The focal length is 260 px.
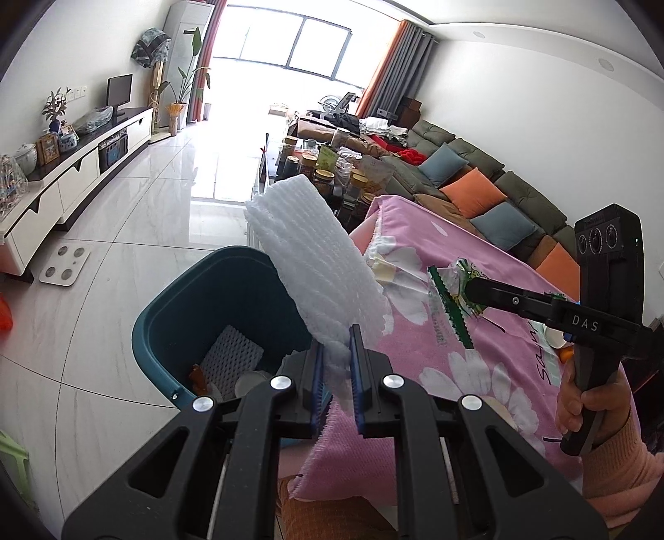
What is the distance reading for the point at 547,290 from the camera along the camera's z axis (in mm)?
435

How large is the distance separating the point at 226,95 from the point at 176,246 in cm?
371.3

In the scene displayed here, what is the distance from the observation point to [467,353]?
21.6 centimetres

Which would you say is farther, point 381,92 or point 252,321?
point 381,92

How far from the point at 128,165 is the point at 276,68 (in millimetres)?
3262

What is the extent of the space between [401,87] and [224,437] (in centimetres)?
394.8

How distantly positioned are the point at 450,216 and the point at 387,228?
1.418 m

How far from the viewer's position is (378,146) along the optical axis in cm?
226.8

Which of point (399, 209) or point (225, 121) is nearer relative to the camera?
point (399, 209)

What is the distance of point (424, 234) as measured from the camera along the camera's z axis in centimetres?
36.6

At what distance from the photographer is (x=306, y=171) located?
101.6 centimetres

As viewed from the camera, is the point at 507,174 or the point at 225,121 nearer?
the point at 507,174

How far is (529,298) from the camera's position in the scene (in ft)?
0.499

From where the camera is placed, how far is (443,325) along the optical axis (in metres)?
0.231

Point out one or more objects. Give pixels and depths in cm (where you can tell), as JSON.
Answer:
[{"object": "white foam net sleeve", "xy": [316, 266]}, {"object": "teal bin", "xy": [166, 328], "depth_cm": 20.6}, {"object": "pink cloth", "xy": [490, 266], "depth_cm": 39.1}]

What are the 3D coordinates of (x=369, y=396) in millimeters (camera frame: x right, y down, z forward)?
(11, 41, 74)

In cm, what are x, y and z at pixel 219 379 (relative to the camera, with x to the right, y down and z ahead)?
(-15.3, 14.6, 28.8)

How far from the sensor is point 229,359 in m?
0.304
